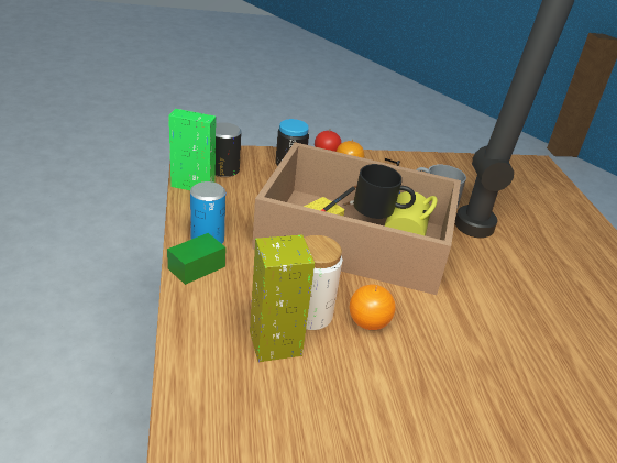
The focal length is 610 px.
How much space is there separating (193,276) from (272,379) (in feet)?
0.900

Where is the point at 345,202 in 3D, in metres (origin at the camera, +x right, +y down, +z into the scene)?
(0.087, -0.066, 1.419)

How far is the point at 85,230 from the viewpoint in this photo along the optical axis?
2712 mm

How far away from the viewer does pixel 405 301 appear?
3.797ft

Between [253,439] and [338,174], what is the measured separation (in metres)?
0.676

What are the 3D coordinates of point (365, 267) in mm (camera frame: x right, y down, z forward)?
(112, 71, 1194)

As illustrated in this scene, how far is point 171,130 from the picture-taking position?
1.320 metres

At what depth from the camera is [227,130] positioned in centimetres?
141.9

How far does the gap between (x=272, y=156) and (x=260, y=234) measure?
399 mm

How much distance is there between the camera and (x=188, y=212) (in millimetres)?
1327

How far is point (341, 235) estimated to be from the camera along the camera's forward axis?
3.833ft

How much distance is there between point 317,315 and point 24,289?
1.717 m

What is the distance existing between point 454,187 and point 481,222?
11.8 centimetres

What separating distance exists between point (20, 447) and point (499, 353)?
1.467 meters

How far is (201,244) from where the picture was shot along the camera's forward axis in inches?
45.77

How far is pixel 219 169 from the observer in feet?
4.737

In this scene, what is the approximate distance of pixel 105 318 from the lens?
2.293m

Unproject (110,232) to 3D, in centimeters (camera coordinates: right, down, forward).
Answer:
(-85.6, 0.5, 271.7)
